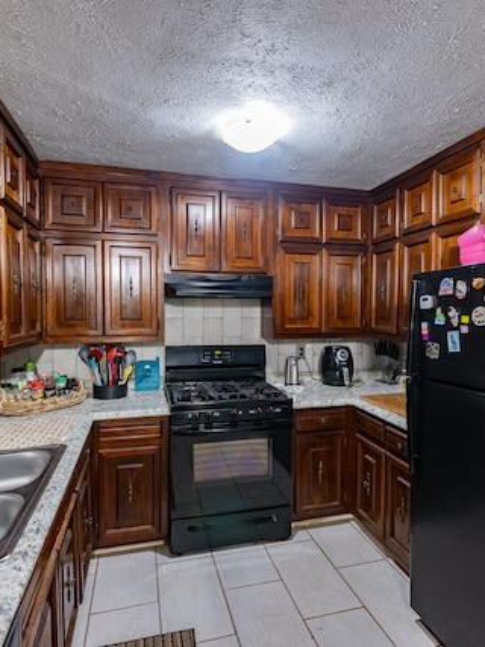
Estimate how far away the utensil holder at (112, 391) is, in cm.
242.0
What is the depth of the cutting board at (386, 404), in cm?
238.1
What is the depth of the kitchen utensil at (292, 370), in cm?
282.8
